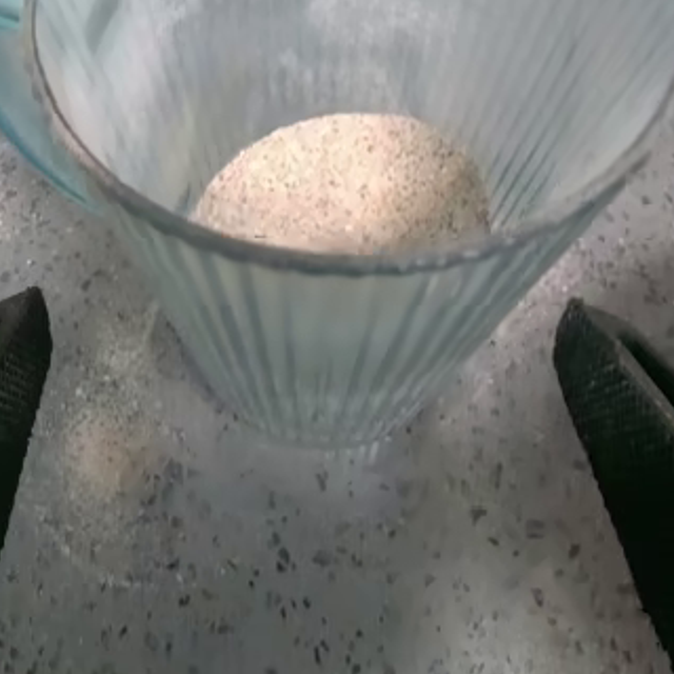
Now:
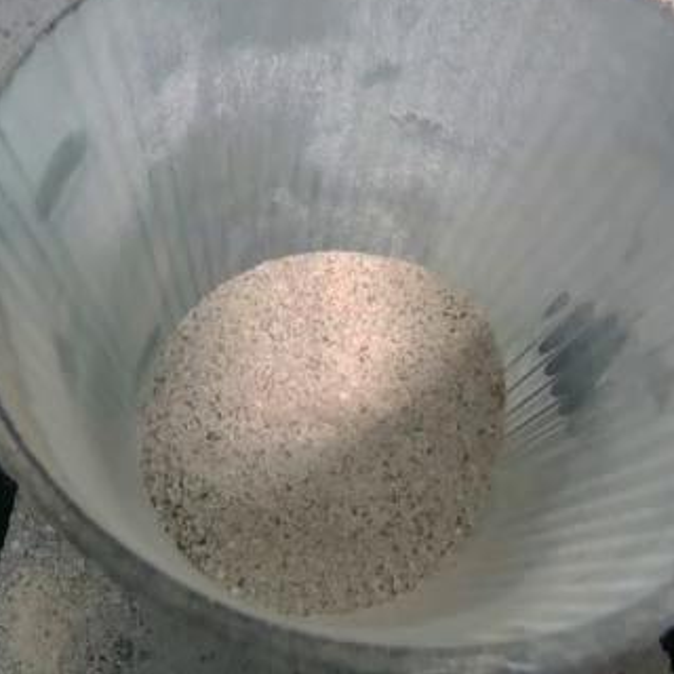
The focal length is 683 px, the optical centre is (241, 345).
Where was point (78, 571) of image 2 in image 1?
[133, 410]
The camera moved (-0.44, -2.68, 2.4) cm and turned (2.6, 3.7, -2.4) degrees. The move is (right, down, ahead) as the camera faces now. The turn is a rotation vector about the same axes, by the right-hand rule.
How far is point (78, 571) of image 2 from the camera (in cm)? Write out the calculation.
Match in image 1: (133, 410)
Lens distortion: small
Corrected for the turn = (133, 410) rotated by (-2.6, -3.7, 2.4) degrees = (83, 437)
Disparity in y = 437 - 571 = -134 px
Pixels from centre = 437 - 345 = 92 px
Depth = (focal length * move down - pixels from centre * move ahead) / disparity = (683 * (-2.68) - 92 * 2.4) / (-134) = (-1830.44 - 220.8) / (-134) = -2051.24 / (-134) = 15.3 cm
